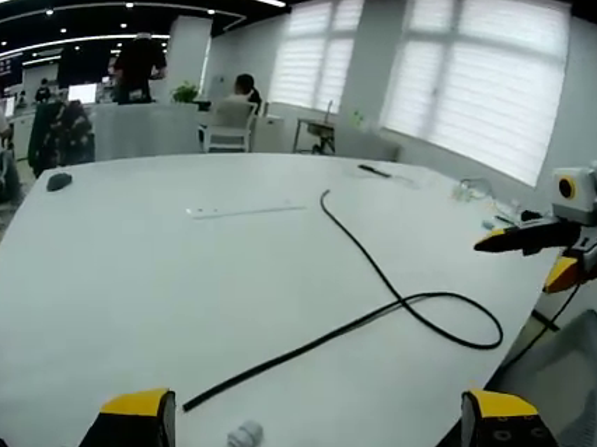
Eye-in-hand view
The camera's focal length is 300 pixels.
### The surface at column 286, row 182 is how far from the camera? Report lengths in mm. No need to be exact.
950 millimetres

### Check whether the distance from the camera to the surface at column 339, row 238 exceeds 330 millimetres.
yes

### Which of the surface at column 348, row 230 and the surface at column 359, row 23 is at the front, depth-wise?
the surface at column 348, row 230

